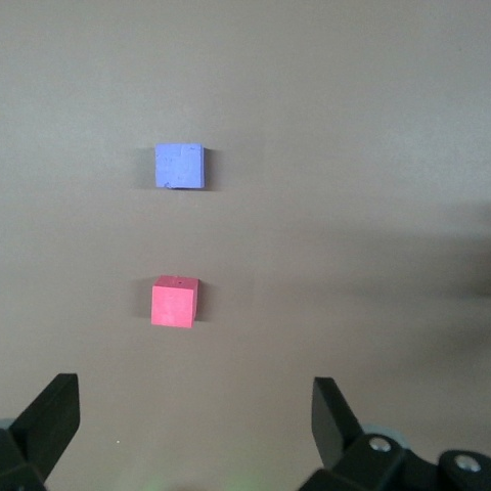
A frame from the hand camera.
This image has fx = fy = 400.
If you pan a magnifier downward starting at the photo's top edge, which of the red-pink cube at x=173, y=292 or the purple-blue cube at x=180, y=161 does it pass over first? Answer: The purple-blue cube.
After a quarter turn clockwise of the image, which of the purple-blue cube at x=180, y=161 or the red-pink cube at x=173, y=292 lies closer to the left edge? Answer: The red-pink cube.
